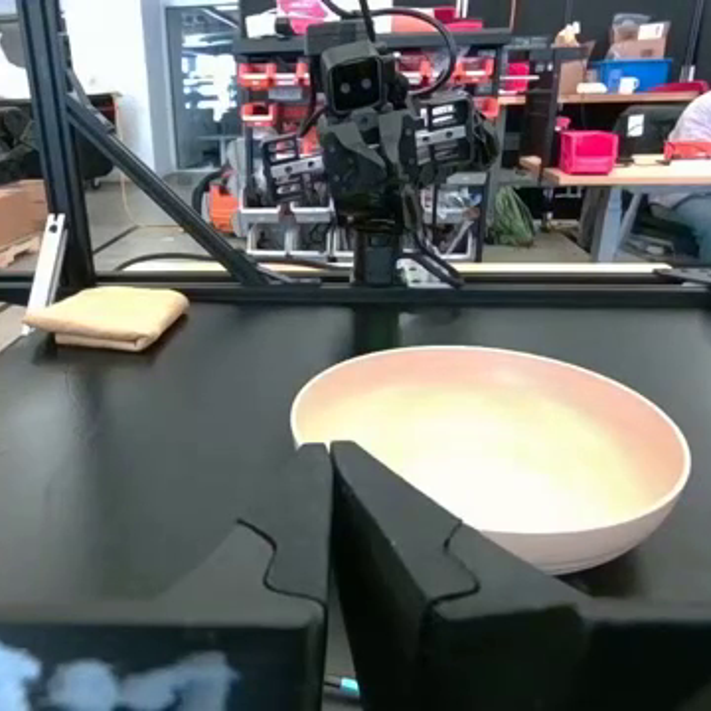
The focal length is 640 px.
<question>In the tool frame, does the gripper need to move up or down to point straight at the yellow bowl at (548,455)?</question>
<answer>You'd move down.</answer>
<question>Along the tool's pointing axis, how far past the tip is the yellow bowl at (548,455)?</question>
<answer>The yellow bowl at (548,455): 25.9 cm.</answer>
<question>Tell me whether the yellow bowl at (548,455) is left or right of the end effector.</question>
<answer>Right, as far as I can tell.</answer>
